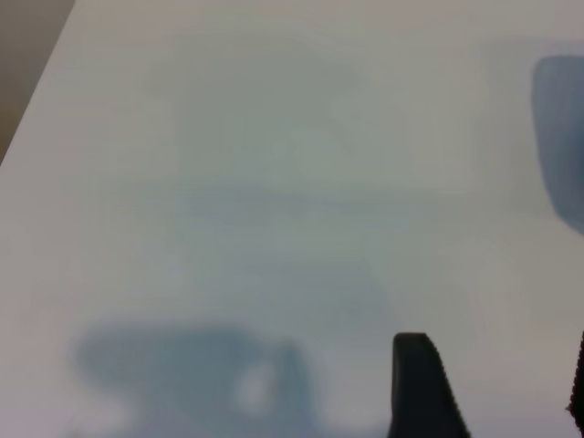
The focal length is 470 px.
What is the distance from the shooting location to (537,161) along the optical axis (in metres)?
0.394

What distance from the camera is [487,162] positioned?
390mm

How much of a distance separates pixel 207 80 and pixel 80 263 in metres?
0.192

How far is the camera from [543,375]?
0.301 meters

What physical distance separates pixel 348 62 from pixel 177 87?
6.24 inches

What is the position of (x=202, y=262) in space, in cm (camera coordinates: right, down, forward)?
(-6.7, 3.9, 33.0)

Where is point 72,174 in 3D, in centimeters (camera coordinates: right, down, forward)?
(-17.2, -2.5, 36.2)

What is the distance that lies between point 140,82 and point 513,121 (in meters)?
0.329

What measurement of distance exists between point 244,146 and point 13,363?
217 mm

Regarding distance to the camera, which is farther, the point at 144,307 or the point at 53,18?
the point at 53,18

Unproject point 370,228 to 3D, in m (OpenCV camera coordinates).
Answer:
(0.054, 0.016, 0.352)

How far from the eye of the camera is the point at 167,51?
0.437 meters

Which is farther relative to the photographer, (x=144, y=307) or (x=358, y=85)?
(x=358, y=85)

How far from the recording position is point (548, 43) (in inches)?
18.68

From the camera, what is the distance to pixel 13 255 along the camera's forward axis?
32.5cm

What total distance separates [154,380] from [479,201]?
0.267 meters

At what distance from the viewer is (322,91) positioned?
423mm

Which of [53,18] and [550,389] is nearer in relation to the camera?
[550,389]

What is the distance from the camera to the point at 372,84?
0.431 metres

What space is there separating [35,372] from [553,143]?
0.423 m

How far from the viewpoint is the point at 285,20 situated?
470 mm
